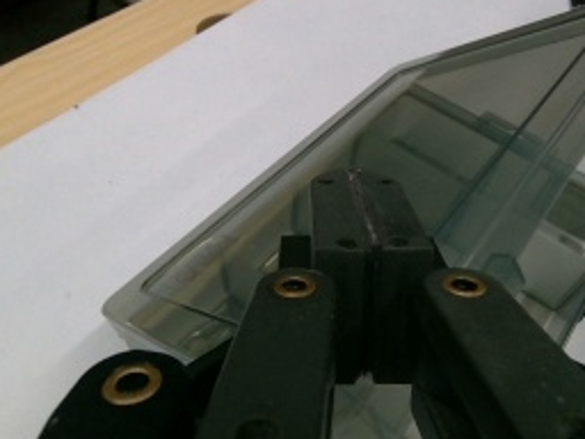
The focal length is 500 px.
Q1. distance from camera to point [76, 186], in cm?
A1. 27.7 cm

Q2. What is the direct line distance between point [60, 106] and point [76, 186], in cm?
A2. 10.1 cm

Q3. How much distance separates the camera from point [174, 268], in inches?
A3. 7.9 in

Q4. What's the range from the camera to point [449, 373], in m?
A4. 0.064 m

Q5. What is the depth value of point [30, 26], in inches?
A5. 56.0 in

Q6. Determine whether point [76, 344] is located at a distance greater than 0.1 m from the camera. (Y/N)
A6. Y

